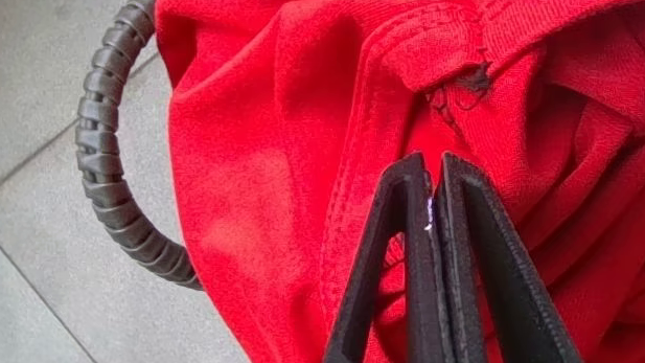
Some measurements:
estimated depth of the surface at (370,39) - 14.9 cm.
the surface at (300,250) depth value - 17.3 cm.
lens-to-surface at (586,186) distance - 13.7 cm.
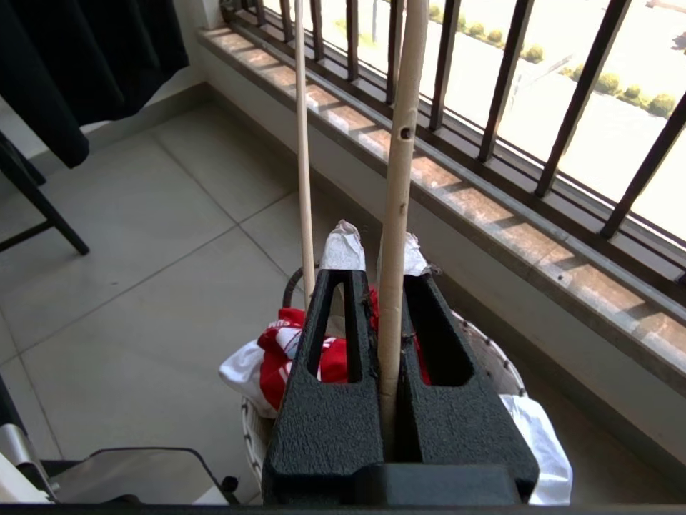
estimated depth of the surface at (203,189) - 134.1 cm.
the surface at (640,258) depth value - 70.9 cm.
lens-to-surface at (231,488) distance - 69.4 cm.
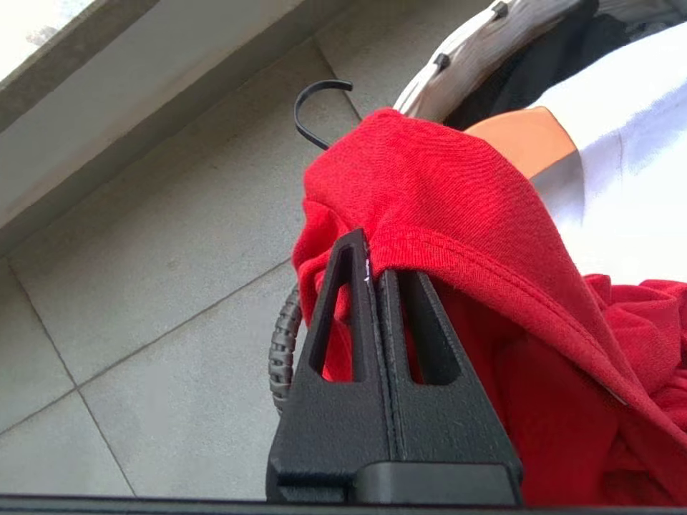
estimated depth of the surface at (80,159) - 55.6 cm.
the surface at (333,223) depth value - 15.4 cm.
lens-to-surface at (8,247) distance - 66.5 cm.
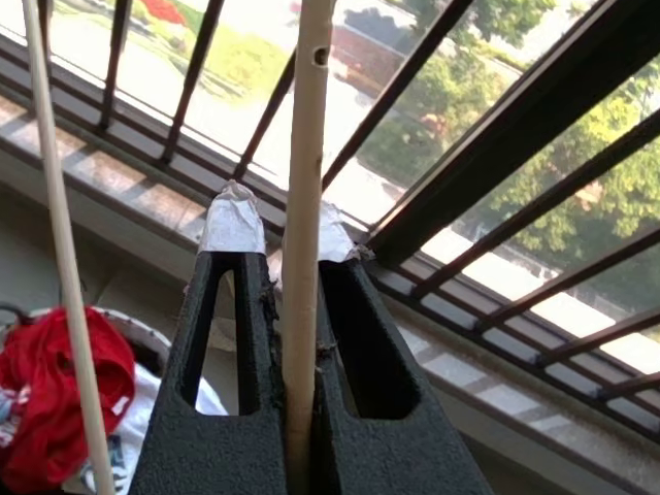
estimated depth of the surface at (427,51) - 81.2 cm.
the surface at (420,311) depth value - 121.4 cm.
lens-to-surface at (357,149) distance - 97.3 cm.
